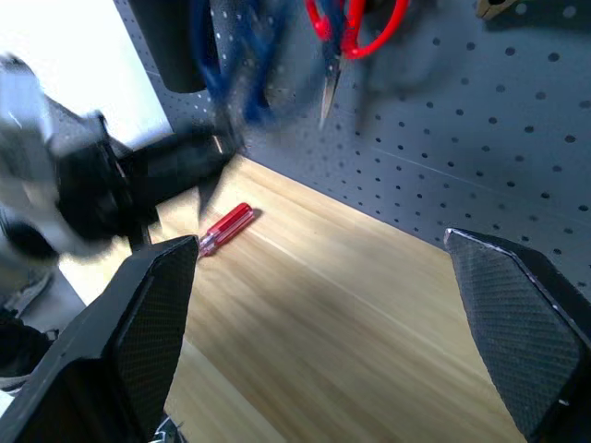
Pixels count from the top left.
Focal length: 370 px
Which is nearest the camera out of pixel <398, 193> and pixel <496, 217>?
pixel <496, 217>
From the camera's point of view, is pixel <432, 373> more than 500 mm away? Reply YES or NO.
NO
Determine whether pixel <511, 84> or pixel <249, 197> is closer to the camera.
pixel <511, 84>
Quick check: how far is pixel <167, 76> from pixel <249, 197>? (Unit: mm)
approx. 192 mm
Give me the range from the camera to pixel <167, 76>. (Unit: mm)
approx. 385 mm
